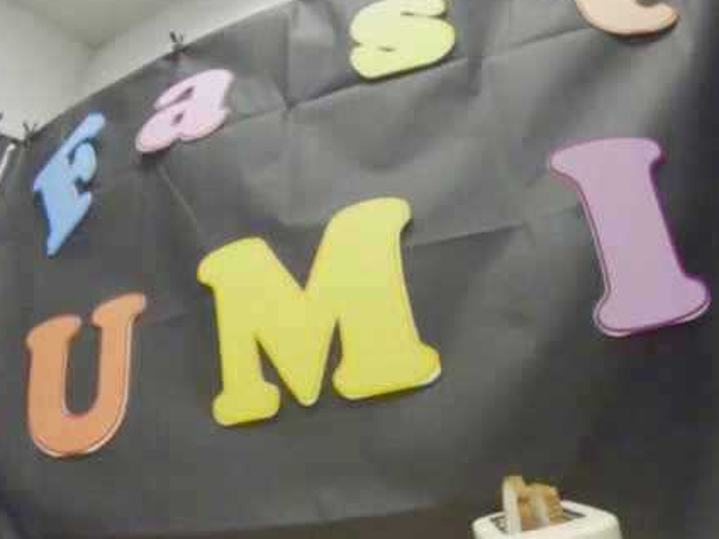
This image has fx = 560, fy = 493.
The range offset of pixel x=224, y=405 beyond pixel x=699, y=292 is 19 cm.
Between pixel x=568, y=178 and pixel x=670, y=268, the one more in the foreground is pixel x=670, y=268.
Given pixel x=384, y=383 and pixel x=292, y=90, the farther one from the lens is pixel x=292, y=90.
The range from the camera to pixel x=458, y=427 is 67 cm.
